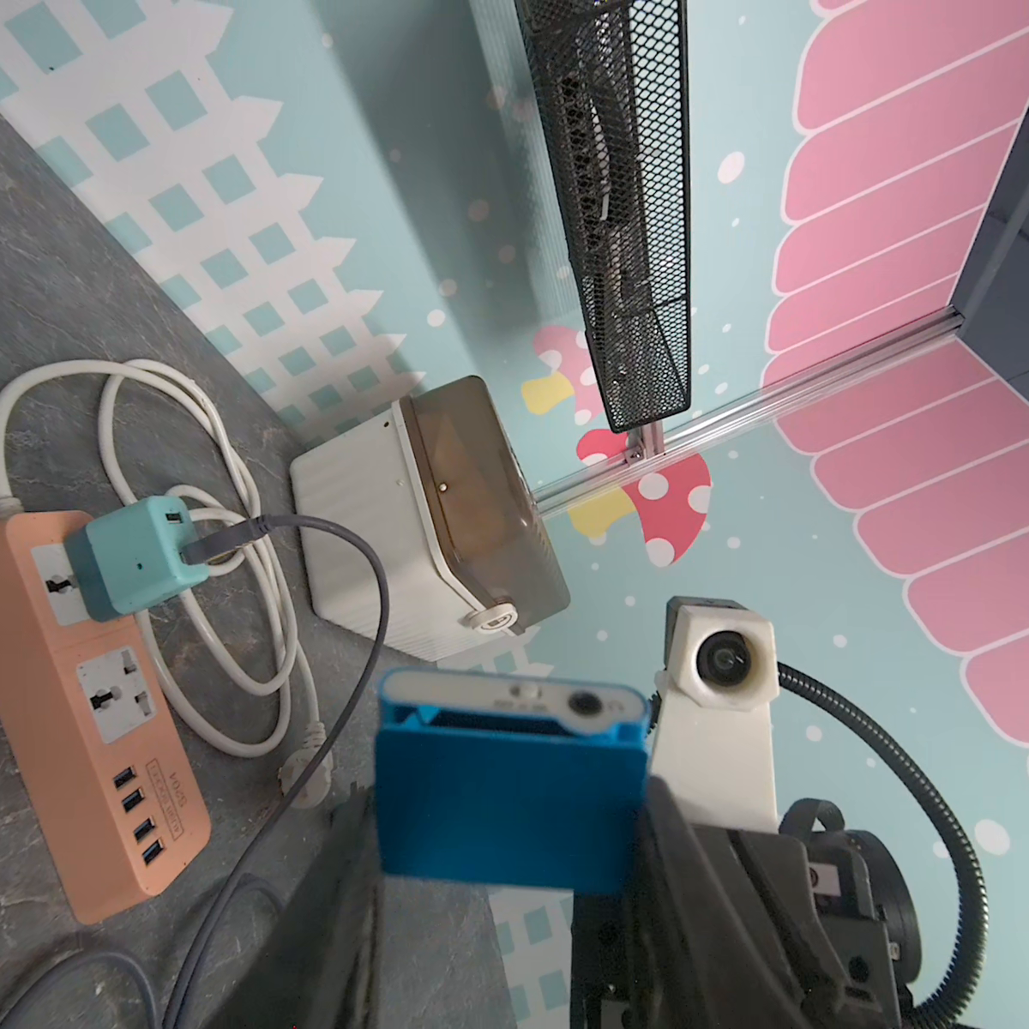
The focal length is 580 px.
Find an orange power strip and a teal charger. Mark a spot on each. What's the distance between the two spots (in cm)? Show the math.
Orange power strip: pixel (69, 670), depth ~ 23.4 cm
Teal charger: pixel (131, 569), depth ~ 25.0 cm
Offset in the image plane ~ 4.0 cm
Depth offset = 25.0 - 23.4 = 1.6 cm
Straight-line distance = sqrt(offset in the image plane**2 + depth offset**2) = sqrt(4.0**2 + 1.6**2) = 4.3 cm
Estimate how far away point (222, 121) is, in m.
0.449
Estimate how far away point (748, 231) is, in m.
0.694
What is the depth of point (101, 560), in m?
0.251
